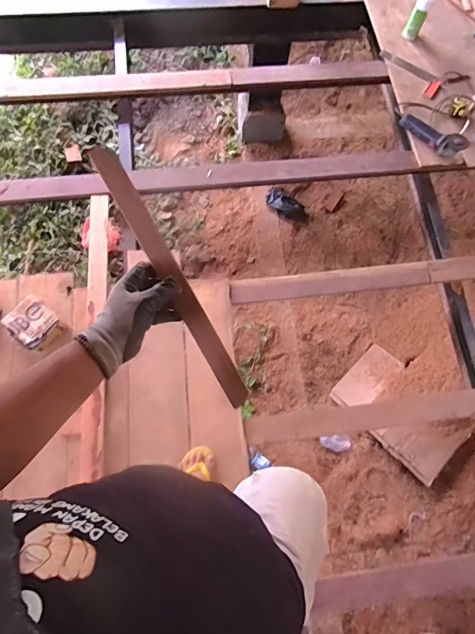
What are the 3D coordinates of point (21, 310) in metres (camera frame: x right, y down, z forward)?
(-0.701, -0.021, 1.292)

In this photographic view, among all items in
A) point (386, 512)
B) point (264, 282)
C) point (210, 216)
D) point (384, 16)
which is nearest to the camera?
point (264, 282)

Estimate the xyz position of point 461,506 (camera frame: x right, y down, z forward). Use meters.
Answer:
(1.198, 1.011, 2.127)

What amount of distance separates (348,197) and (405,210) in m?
0.37

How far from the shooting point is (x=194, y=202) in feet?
8.40

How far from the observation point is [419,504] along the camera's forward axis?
6.956 ft

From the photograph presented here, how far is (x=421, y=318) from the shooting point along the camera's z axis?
2339 millimetres

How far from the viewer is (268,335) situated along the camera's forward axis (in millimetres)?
2262

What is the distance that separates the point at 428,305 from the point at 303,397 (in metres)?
0.95

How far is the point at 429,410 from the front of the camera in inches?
54.99

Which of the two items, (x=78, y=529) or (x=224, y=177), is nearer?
(x=78, y=529)

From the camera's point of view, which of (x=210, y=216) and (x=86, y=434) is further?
(x=210, y=216)

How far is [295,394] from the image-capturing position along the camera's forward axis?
2205mm

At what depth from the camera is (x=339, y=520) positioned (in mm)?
2063

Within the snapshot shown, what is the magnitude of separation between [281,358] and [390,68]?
1.53m

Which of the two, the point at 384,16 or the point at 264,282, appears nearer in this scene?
the point at 264,282

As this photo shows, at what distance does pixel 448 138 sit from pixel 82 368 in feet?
5.57

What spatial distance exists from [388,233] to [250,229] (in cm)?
87.2

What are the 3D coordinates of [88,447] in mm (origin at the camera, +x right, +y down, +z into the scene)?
(-470, 410, 1254)

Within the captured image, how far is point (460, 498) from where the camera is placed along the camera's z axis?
2.13m

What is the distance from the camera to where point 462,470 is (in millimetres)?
2129

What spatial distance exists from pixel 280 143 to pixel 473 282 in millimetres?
1490

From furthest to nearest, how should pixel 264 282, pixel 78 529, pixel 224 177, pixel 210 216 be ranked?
pixel 210 216
pixel 224 177
pixel 264 282
pixel 78 529
